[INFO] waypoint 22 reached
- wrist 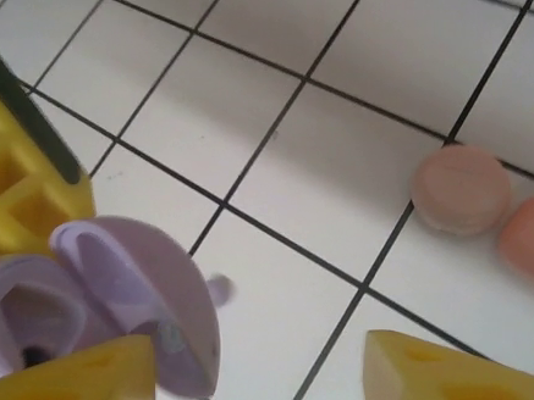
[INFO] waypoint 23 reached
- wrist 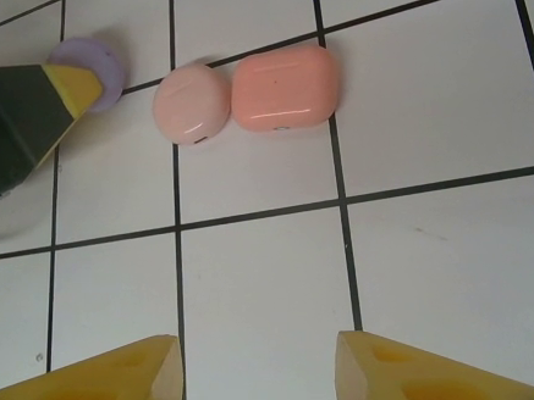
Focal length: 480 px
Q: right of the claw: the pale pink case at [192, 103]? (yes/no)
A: No
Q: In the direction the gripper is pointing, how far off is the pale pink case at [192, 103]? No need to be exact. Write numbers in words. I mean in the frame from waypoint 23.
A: Twenty centimetres
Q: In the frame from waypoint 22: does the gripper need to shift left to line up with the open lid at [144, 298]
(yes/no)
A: Yes
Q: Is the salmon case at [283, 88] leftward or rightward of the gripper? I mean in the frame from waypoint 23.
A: Right
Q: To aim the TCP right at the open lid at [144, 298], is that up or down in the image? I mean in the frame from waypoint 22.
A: Up
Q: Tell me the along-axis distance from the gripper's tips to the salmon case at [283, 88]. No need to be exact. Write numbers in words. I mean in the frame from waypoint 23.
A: Eighteen centimetres
